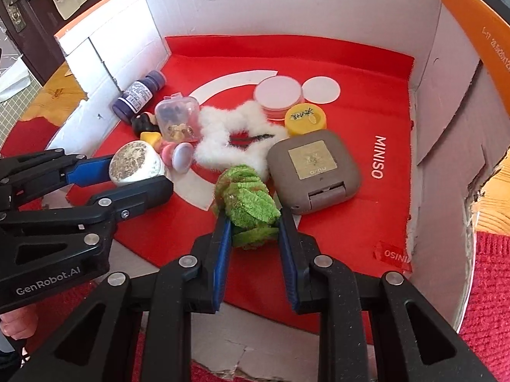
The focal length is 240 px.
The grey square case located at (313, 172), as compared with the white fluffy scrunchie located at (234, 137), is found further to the right in the image.
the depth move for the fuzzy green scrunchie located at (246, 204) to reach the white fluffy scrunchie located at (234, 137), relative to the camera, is farther
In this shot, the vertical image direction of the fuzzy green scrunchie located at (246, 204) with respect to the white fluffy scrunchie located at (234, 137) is down.
